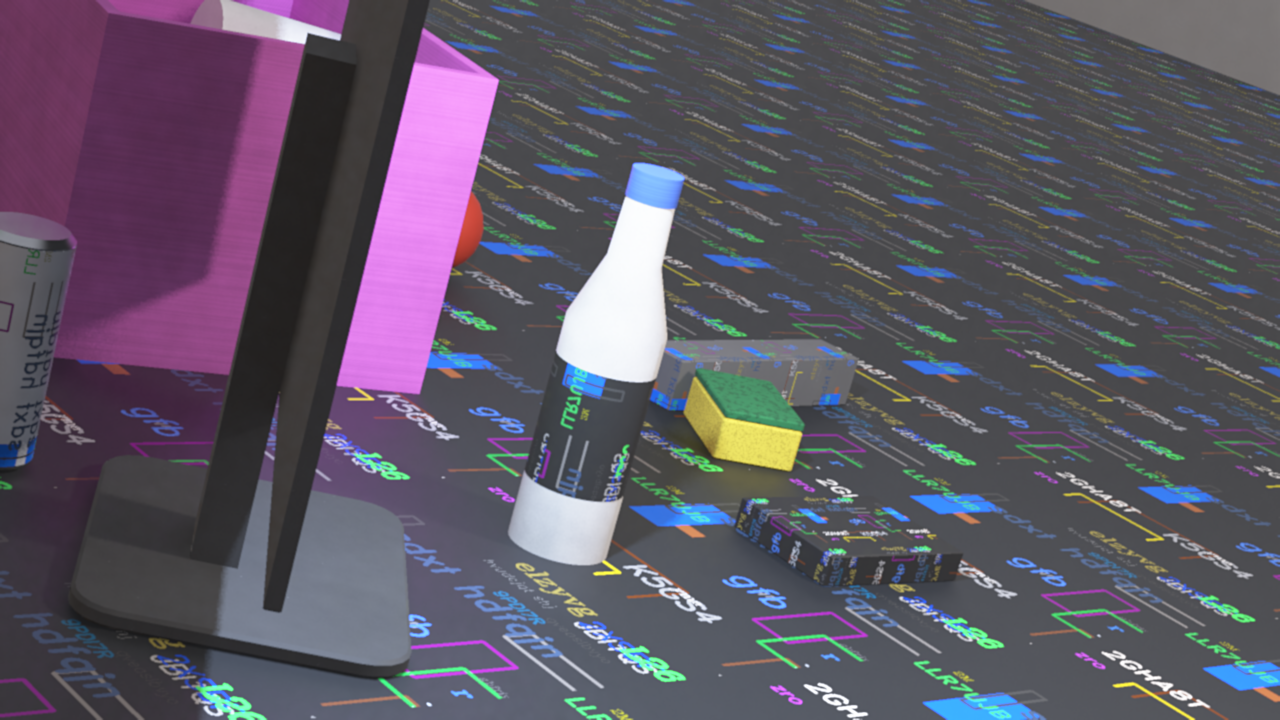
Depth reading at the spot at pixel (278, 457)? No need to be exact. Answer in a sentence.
The picture puts the spot at pixel (278, 457) at a depth of 1.1m.
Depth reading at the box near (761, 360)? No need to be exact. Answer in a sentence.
The picture puts the box near (761, 360) at a depth of 1.8m.
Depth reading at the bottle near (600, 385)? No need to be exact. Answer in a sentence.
The picture puts the bottle near (600, 385) at a depth of 1.4m.
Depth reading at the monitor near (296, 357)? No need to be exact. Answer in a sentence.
The picture puts the monitor near (296, 357) at a depth of 1.2m.
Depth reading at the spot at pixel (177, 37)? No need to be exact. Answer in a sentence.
The picture puts the spot at pixel (177, 37) at a depth of 1.5m.
